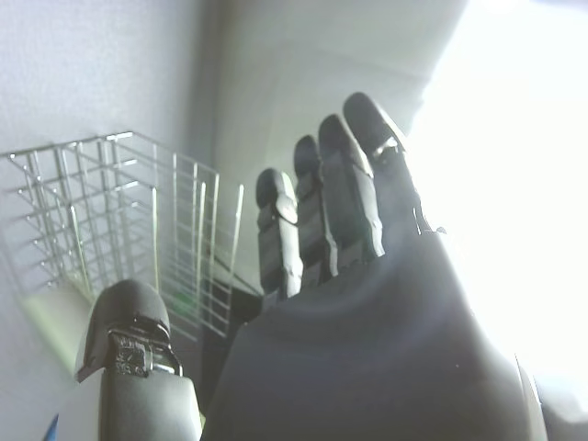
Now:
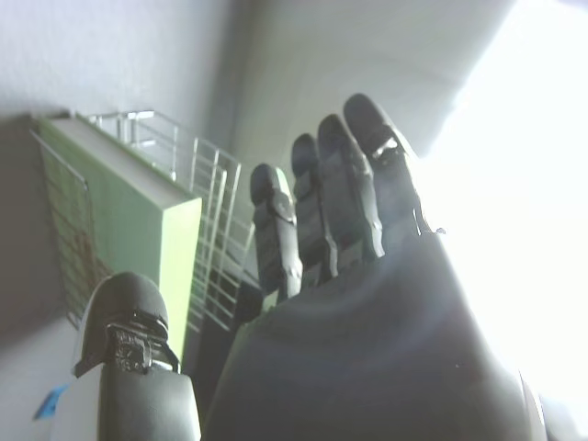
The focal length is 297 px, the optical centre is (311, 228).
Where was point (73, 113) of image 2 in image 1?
[55, 142]
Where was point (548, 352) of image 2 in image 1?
[542, 331]
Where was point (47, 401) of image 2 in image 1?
[53, 425]
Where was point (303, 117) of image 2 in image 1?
[282, 124]
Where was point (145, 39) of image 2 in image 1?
[117, 65]
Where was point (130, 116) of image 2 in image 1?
[109, 138]
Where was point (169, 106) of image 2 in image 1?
[147, 125]
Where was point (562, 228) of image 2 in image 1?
[539, 208]
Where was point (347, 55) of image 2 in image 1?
[315, 62]
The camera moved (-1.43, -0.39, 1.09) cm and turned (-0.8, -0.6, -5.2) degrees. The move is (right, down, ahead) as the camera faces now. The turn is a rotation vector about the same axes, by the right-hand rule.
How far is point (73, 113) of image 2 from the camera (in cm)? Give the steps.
Match in image 1: (55, 142)
Lens distortion: small
Corrected for the turn = (55, 142) rotated by (0.8, 0.6, 5.2) degrees = (68, 116)
Shift in x = 68 - 73 = -5 px, too small to triangulate
Depth by eye ≈ 23.3 cm
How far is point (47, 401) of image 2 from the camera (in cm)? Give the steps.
Match in image 1: (53, 425)
Lens distortion: too large to triangulate
Depth by eye ≈ 36.9 cm
